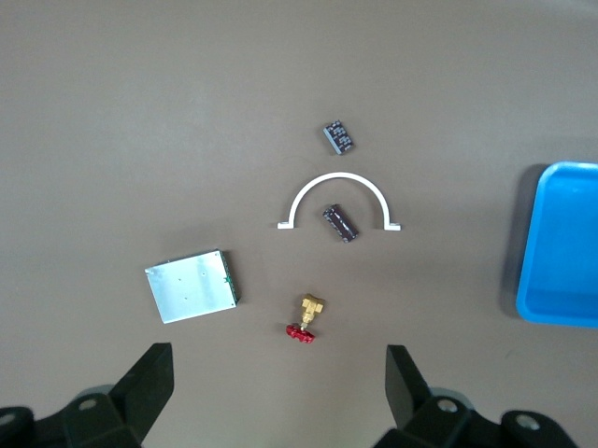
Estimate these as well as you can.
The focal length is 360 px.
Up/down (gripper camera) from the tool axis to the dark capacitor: up
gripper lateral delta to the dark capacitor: 72 millimeters to the right
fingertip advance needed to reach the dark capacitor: 425 millimeters
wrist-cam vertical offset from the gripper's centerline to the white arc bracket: 108 millimeters up
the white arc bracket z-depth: 578 millimeters
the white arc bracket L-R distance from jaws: 68 millimeters to the right
